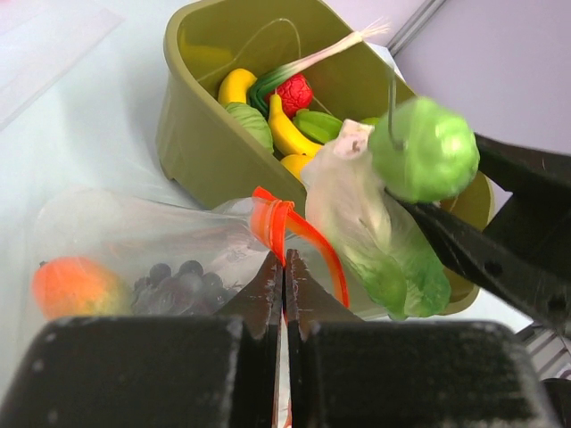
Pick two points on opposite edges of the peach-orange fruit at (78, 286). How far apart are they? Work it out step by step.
True size ≈ 7.5 cm
Endpoints: (31, 290), (124, 283)
Size in the image = √((124 - 31)² + (290 - 283)²) = 93 px
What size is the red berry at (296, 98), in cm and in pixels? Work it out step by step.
True size ≈ 4.5 cm
Endpoints: (285, 81), (303, 108)
Size in the image = √((303 - 285)² + (108 - 81)²) = 32 px
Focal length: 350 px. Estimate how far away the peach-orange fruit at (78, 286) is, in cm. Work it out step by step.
Depth = focal length · true size / size in the image = 350 · 7.5 / 93 = 28.2 cm
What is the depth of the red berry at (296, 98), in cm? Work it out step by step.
Depth = focal length · true size / size in the image = 350 · 4.5 / 32 = 49.2 cm
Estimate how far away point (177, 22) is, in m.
0.299
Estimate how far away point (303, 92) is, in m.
0.490
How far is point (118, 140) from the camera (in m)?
0.400
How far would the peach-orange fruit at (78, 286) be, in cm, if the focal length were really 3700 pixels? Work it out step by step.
Depth = focal length · true size / size in the image = 3700 · 7.5 / 93 = 298.4 cm
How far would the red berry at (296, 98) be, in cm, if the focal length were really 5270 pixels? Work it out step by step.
Depth = focal length · true size / size in the image = 5270 · 4.5 / 32 = 741.1 cm
